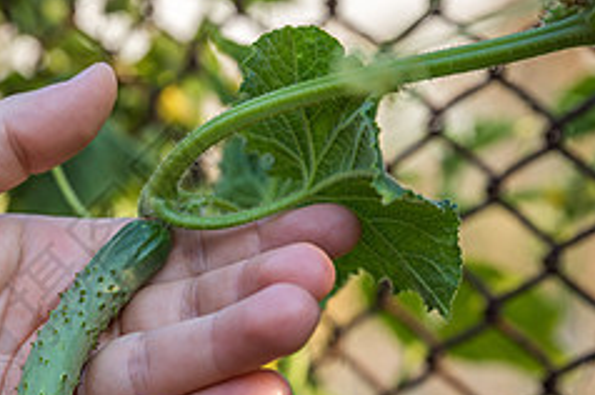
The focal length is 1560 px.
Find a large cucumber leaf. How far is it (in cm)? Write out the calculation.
Pixel: (338, 168)
Endpoints: (231, 46), (451, 303)
Apparent span = sqrt((451 - 231)^2 + (303 - 46)^2) = 338 px
Actual span ≈ 8.2 cm
Depth = focal length * actual span / apparent span = 1560 * 8.2 / 338 = 37.8 cm
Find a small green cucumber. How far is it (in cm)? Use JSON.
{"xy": [83, 328], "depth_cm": 39.4}
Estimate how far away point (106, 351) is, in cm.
40.7
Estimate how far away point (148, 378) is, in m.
0.397
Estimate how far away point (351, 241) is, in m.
0.392
